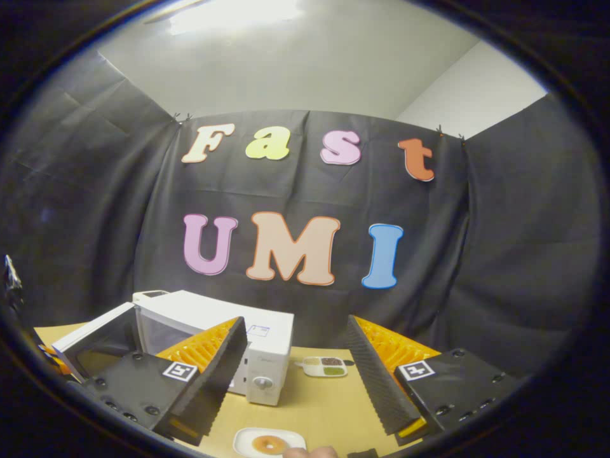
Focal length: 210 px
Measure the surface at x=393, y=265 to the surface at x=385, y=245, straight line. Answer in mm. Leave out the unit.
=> 119
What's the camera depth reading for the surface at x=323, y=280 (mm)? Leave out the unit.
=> 890
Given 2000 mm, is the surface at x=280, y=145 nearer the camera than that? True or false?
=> True
